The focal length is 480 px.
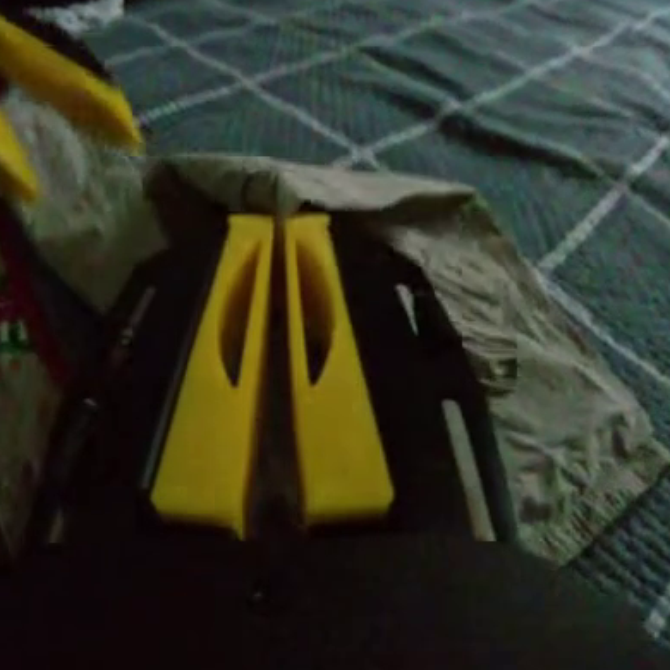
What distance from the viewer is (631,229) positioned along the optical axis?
0.358 metres

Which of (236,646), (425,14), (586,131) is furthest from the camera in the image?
(425,14)

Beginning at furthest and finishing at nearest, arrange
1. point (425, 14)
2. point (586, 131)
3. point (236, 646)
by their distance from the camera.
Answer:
point (425, 14) > point (586, 131) > point (236, 646)

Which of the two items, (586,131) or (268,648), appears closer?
(268,648)

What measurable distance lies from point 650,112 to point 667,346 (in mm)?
370

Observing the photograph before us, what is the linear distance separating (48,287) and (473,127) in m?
0.401

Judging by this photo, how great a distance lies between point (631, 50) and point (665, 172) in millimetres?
373

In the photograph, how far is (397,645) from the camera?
0.049 metres

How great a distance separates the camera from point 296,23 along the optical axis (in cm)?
60.6

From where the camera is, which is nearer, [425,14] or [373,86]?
[373,86]

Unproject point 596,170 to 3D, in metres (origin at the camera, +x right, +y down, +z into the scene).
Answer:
(0.249, -0.141, 0.399)

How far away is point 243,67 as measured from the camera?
19.81 inches

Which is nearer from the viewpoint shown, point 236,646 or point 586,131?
point 236,646

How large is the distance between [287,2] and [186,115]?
0.422m

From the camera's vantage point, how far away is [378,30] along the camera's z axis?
58.8cm

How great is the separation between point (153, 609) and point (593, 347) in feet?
1.004

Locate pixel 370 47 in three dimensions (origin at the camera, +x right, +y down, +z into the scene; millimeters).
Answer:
(51, -365, 545)

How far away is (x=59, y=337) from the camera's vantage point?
10.54 inches

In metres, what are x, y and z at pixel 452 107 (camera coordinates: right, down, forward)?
(0.128, -0.232, 0.459)

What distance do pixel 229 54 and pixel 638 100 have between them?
1.755ft

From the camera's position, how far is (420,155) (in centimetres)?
40.6

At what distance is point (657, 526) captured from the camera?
224mm

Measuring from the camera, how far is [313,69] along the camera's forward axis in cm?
50.3
